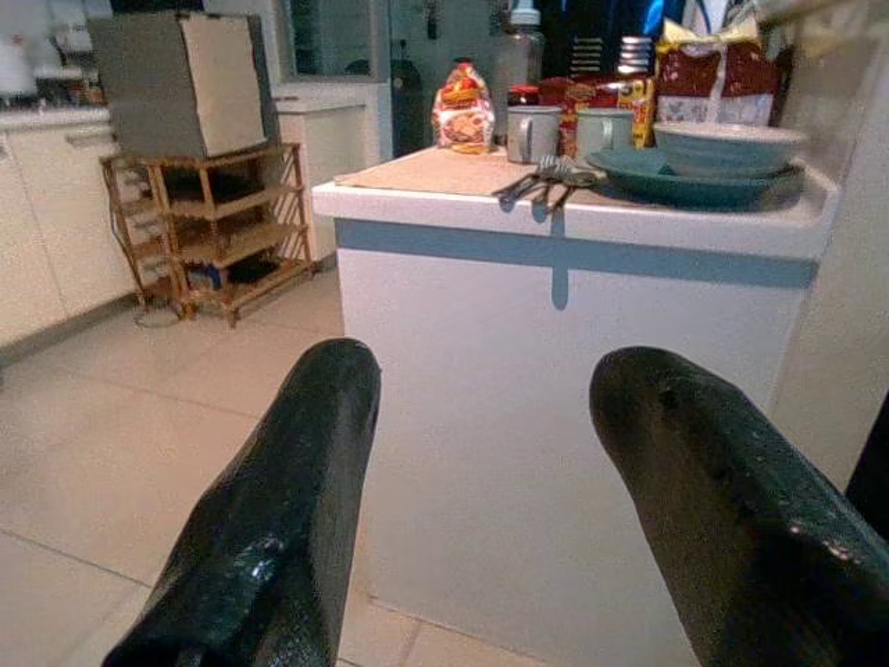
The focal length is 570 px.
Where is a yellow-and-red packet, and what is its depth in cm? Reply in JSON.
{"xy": [464, 111], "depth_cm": 92.2}
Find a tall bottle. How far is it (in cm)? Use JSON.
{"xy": [521, 49], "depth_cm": 96.4}
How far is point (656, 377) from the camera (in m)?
0.09
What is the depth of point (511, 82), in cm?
98.9
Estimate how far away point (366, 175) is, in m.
0.74
